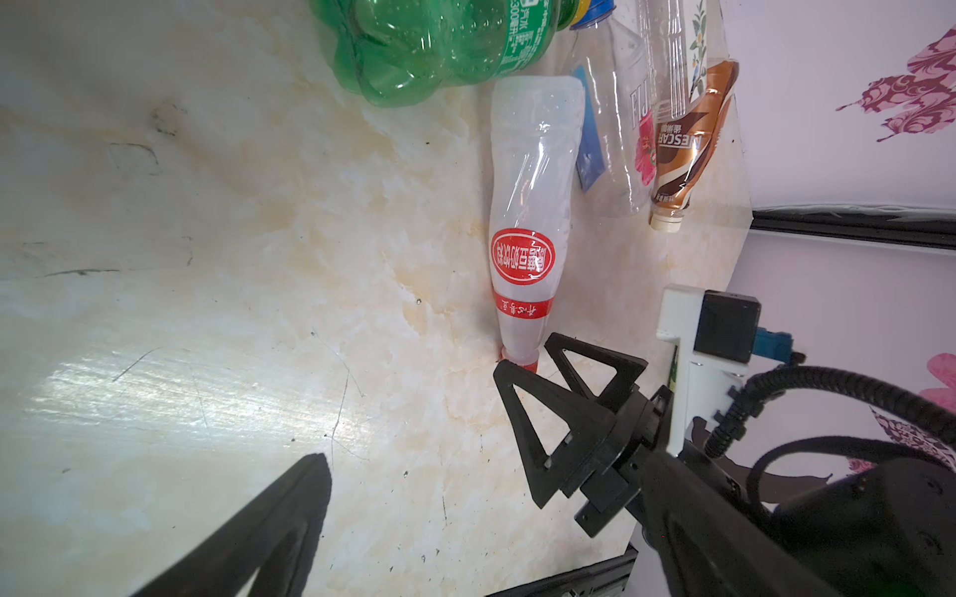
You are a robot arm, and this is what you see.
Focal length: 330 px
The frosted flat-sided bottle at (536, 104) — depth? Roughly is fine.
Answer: The range from the camera to the frosted flat-sided bottle at (536, 104) is 7 inches.
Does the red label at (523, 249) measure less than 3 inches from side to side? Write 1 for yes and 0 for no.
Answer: 1
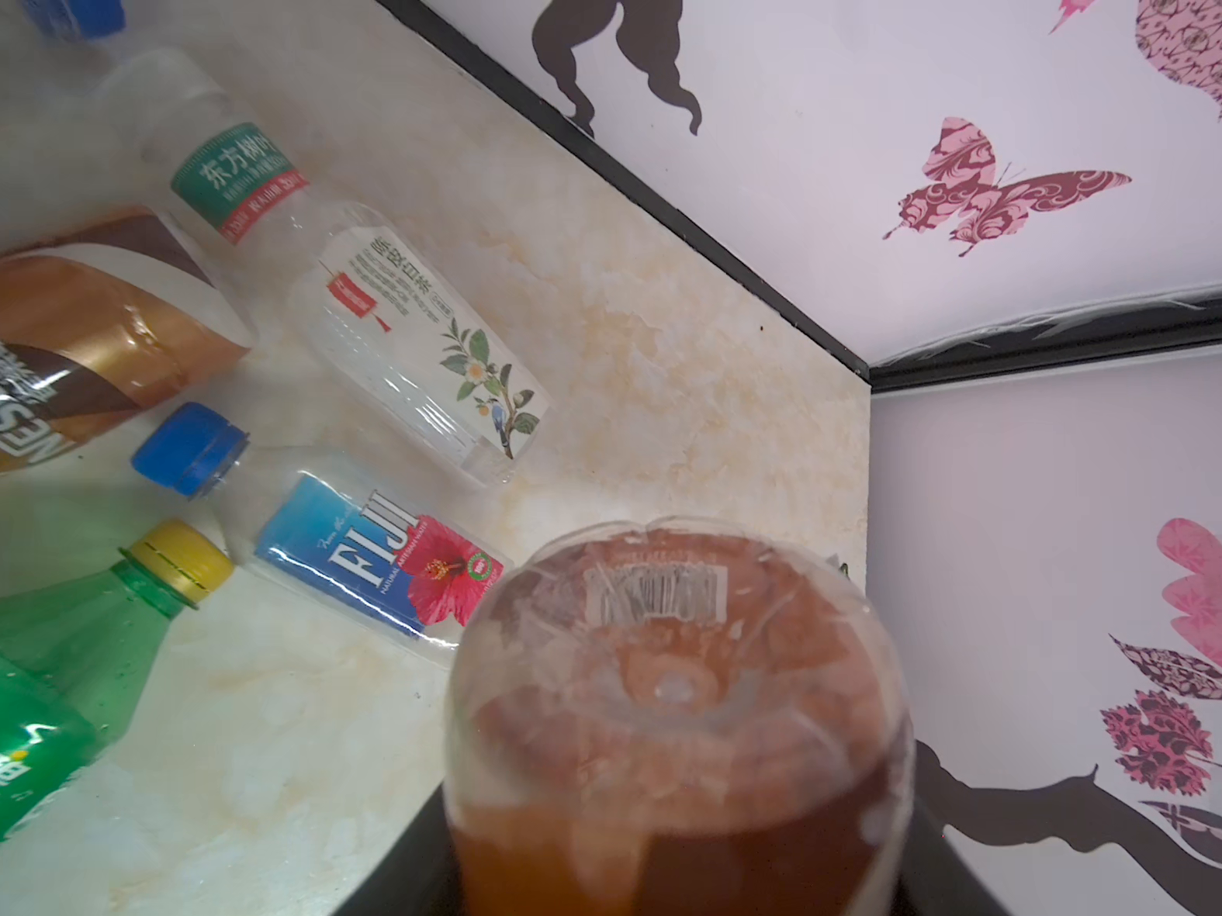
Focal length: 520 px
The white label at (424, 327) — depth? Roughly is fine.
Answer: The range from the camera to the white label at (424, 327) is 10 inches.
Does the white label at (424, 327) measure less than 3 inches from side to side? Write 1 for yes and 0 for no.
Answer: 1
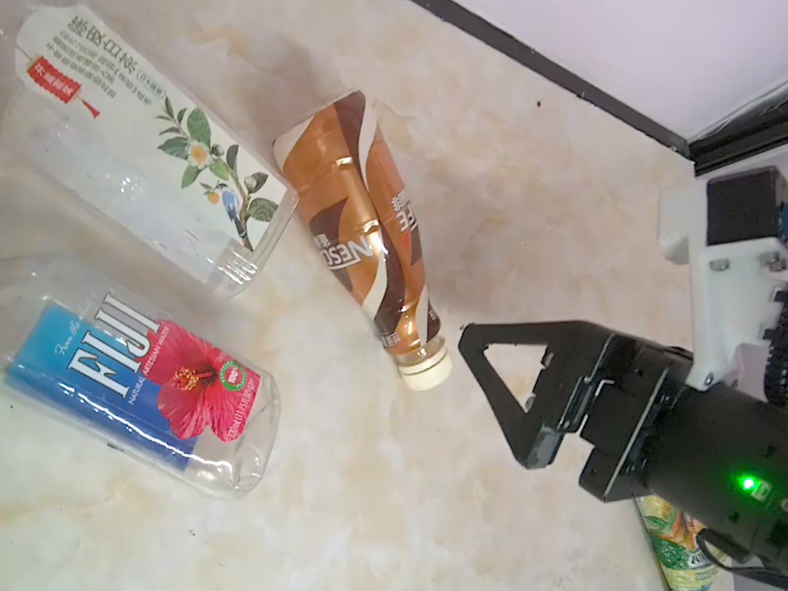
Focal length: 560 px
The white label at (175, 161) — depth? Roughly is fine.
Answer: The range from the camera to the white label at (175, 161) is 9 inches.
